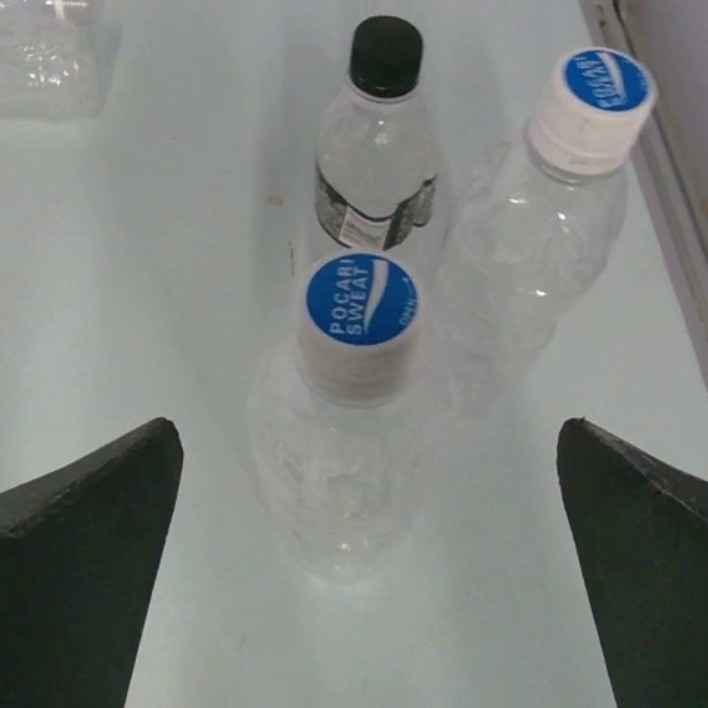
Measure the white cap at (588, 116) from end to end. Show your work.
True span ≈ 3.5 cm
Edges: (563, 169), (620, 53)
Span in the image = √((620 - 563)² + (169 - 53)²) = 129 px
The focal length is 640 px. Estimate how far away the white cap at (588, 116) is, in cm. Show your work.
Depth = focal length · true span / span in the image = 640 · 3.5 / 129 = 17.4 cm
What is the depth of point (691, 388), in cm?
37.7
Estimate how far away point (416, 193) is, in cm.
31.5
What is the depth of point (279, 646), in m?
0.297
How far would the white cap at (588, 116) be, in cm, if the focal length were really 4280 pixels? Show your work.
Depth = focal length · true span / span in the image = 4280 · 3.5 / 129 = 116.1 cm
